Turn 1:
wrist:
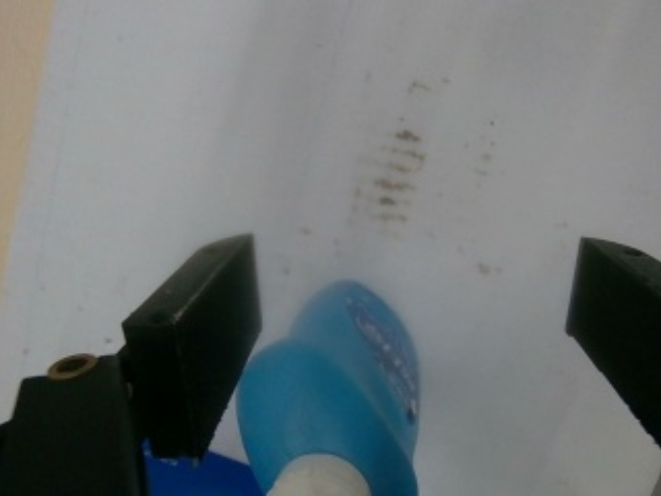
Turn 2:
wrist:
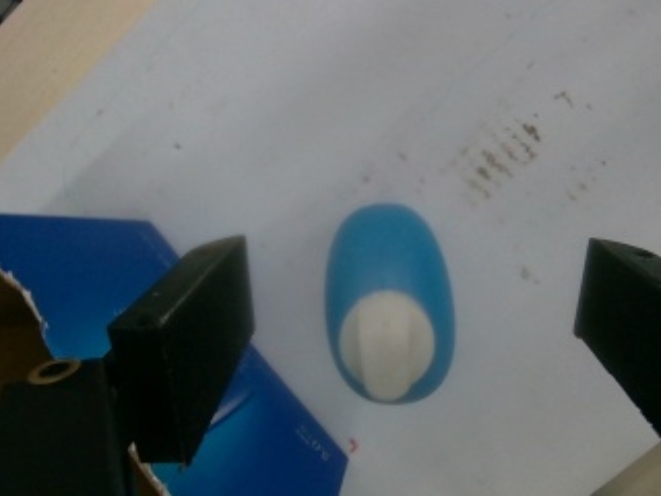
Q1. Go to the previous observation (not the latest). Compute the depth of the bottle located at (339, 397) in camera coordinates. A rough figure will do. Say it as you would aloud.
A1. Six inches.

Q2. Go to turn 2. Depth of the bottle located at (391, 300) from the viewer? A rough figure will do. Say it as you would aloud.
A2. Six inches.

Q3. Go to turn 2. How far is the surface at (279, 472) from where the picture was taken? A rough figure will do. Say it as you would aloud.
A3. Eleven inches.

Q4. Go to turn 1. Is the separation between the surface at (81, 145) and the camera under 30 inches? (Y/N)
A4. Y.

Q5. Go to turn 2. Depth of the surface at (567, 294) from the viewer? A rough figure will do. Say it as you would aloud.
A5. Twelve inches.

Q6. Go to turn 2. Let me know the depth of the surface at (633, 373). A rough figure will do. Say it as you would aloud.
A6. Three inches.

